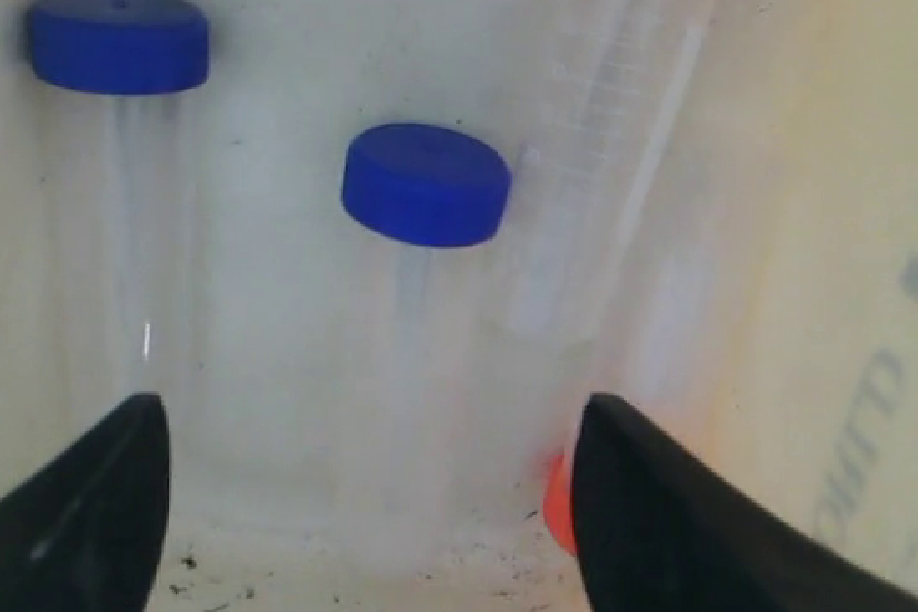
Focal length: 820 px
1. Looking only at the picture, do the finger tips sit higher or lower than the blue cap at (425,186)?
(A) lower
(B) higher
(A)
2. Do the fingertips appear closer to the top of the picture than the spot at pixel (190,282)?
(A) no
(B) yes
(A)
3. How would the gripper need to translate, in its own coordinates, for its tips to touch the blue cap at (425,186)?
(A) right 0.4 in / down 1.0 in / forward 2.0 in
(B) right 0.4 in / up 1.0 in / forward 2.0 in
(B)
